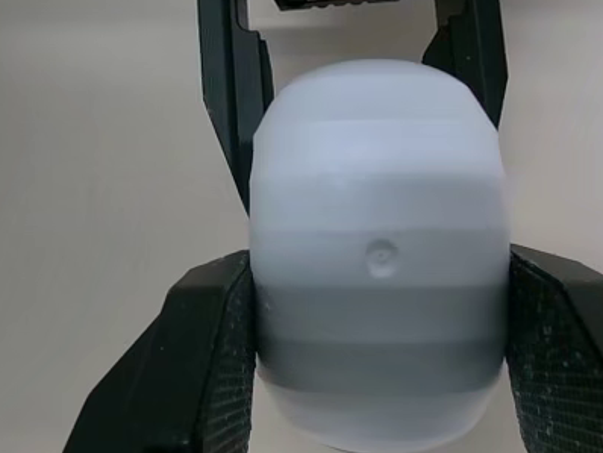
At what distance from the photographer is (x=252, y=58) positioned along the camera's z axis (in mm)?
139

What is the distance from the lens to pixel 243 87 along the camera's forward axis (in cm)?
13.9

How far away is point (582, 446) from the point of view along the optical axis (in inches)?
2.60

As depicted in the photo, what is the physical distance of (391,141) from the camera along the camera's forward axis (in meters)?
0.09

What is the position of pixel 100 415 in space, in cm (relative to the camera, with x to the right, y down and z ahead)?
(-2.1, 2.0, 6.3)

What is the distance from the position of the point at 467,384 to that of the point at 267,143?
48 millimetres

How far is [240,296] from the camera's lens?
0.274ft

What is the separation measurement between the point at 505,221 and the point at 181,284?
4.9 centimetres

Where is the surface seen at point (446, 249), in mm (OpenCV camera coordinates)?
(21, 3, 84)

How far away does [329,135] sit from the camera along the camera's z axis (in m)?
0.09

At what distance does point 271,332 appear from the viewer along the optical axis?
0.297 feet

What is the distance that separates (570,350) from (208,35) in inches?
4.21

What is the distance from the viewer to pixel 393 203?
0.08 metres

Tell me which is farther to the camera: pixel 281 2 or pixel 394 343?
pixel 281 2

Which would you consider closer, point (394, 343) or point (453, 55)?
point (394, 343)

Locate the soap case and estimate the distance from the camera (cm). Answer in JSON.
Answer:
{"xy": [378, 299], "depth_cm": 8.4}

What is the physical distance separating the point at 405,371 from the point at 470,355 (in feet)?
0.03
